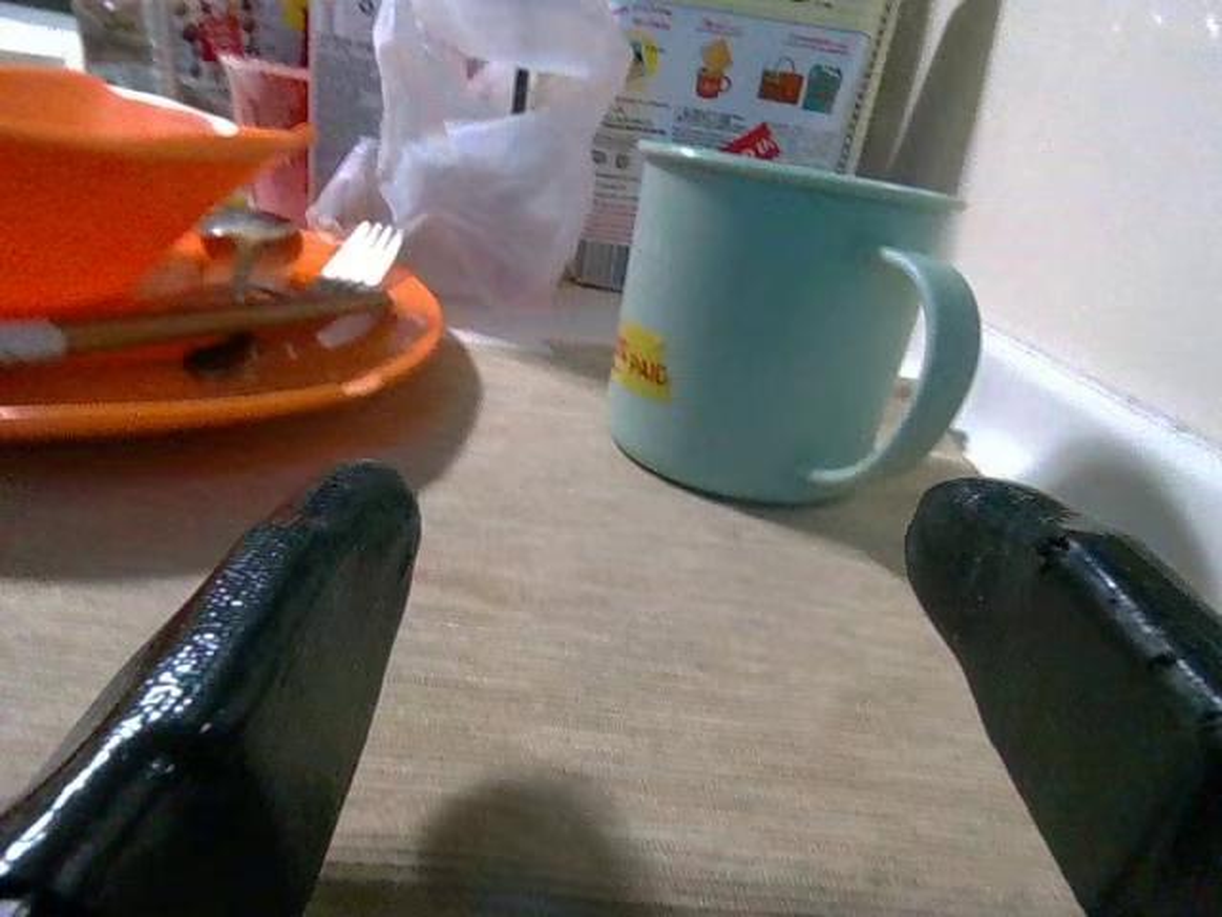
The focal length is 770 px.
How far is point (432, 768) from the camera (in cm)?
10.5
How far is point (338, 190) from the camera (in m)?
0.317
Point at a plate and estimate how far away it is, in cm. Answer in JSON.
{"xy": [325, 363], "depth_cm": 22.2}
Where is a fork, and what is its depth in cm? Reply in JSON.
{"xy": [346, 287], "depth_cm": 26.7}
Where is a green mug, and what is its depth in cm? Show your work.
Pixel: (778, 281)
Endpoints: (777, 501), (819, 170)
Span in pixels = √((819 − 777)² + (501 − 170)²) = 334 px
Actual span ≈ 7.9 cm
Depth = focal length × actual span / span in pixels = 770 × 7.9 / 334 = 18.2 cm
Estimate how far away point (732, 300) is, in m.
0.180
